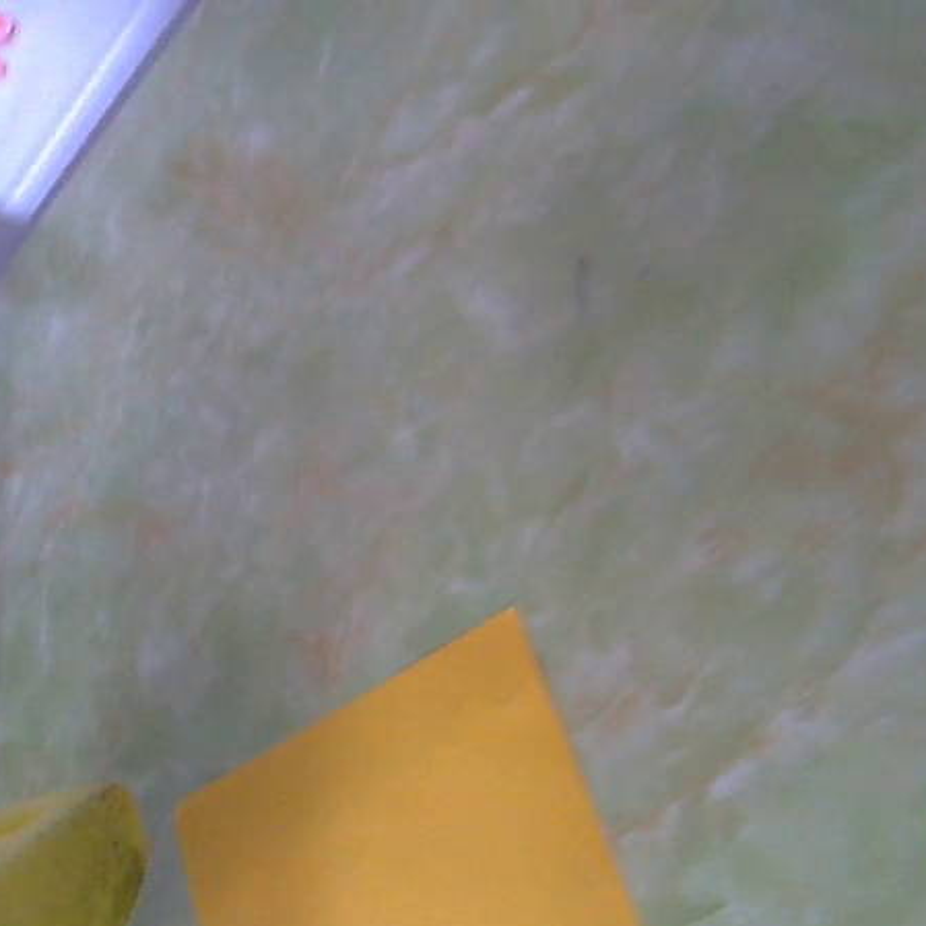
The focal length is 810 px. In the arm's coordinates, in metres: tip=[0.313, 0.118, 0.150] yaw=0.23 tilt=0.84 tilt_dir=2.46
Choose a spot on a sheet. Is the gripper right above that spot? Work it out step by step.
Sheet: pixel (405, 846)
Spot straight below the gripper: (844, 716)
Gap right in the picture ~ -0.150 m
Gap up in the picture ~ -0.047 m
Picture right, in the arm's axes = (cos(yaw), sin(yaw)) = (cos(0.23), sin(0.23)) = (0.974, 0.228)
Picture up, in the arm's axes = (-sin(yaw), cos(yaw)) = (-0.228, 0.974)
Move = gap right * picture right + gap up * picture up = -0.150 * (0.974, 0.228) + (-0.047) * (-0.228, 0.974) = (-0.135, -0.080) m
Target = tip + move = (0.313, 0.118) + (-0.135, -0.080) = (0.178, 0.038) m
Distance to move = sqrt((-0.135)**2 + (-0.080)**2) = 0.157 m
Lined up (within 0.02 m)? 0.157 >= 0.02, so no
